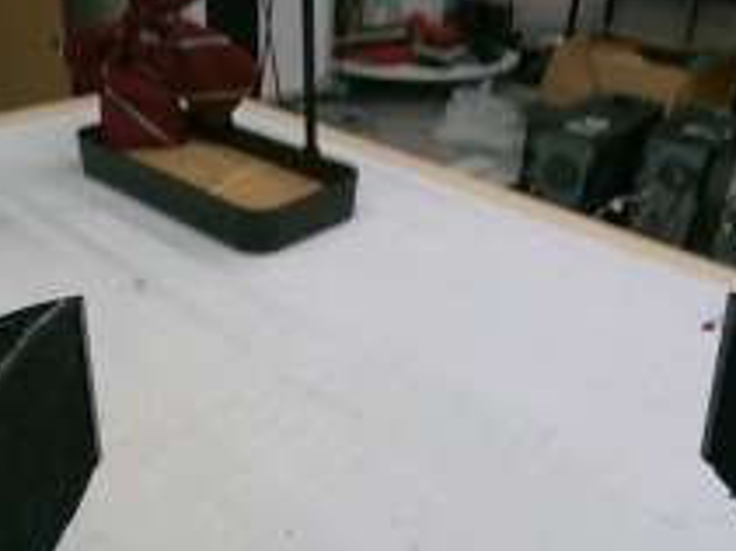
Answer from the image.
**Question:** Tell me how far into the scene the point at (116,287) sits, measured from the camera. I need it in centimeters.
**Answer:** 40.2

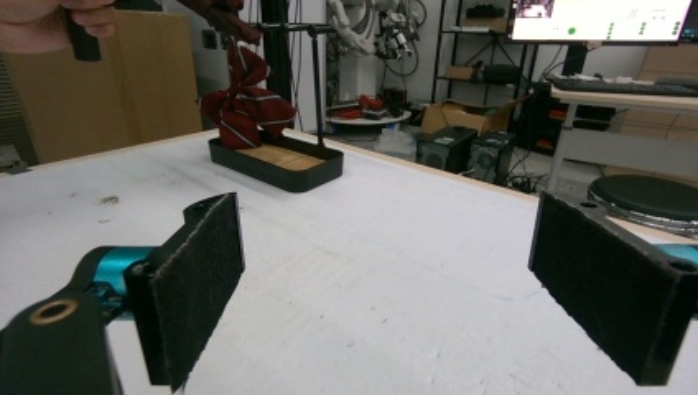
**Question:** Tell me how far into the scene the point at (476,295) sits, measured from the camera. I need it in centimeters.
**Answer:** 27.6

